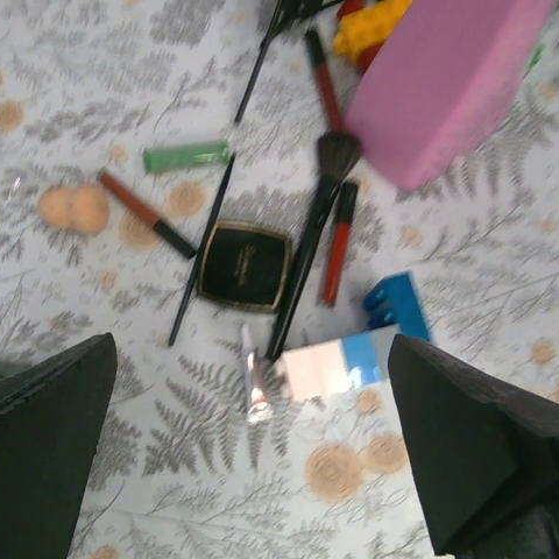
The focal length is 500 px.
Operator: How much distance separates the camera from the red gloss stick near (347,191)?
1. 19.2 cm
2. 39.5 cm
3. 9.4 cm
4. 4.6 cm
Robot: 2
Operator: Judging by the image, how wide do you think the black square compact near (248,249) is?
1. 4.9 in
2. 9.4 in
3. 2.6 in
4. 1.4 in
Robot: 3
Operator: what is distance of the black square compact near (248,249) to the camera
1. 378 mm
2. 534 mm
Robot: 1
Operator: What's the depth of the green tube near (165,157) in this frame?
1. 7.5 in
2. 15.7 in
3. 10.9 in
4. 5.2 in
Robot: 2
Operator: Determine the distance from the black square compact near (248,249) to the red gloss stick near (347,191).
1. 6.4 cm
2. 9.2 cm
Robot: 2
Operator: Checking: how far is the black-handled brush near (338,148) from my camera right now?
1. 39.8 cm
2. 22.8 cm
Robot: 1
